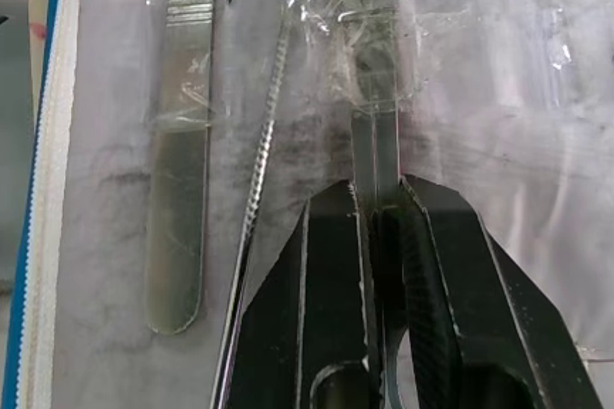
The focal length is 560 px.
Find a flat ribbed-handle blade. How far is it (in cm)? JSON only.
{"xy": [184, 91], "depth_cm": 12.5}
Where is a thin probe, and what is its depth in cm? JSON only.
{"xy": [265, 148], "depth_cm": 12.0}
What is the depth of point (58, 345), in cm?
12.2
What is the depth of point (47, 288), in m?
0.12
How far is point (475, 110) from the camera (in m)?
0.12
